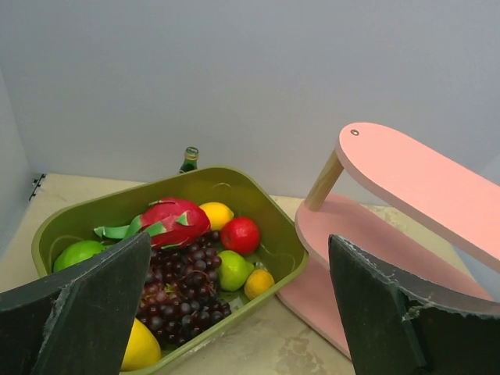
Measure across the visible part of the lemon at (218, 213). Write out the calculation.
Physical size ≈ 5.7 cm
Edge pixels: (212, 201), (224, 224)
Size in the image = √((224 - 212)² + (224 - 201)²) = 26 px
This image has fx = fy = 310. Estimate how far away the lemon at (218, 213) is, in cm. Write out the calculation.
Depth = focal length · physical size / size in the image = 310 · 5.7 / 26 = 68.0 cm
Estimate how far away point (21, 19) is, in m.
0.495
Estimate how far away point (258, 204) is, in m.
0.617
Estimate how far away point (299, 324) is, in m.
0.604
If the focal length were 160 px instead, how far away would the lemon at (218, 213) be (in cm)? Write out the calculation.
Depth = focal length · physical size / size in the image = 160 · 5.7 / 26 = 35.1 cm
